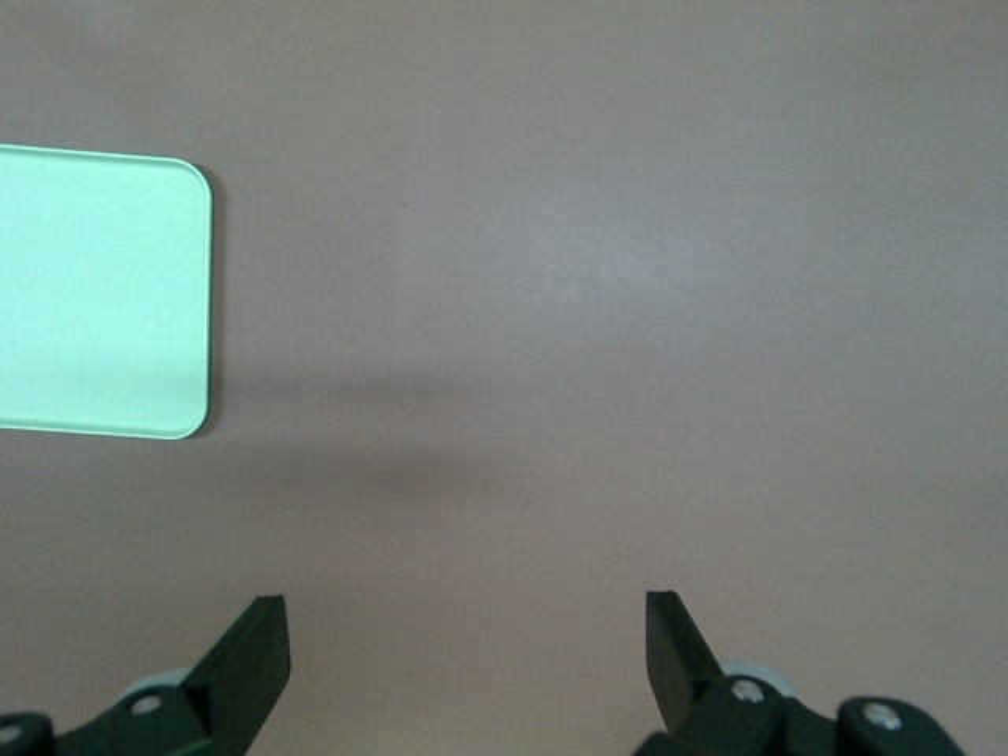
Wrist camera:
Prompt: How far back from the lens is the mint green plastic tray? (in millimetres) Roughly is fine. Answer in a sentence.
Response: The mint green plastic tray sits 575 millimetres from the camera.

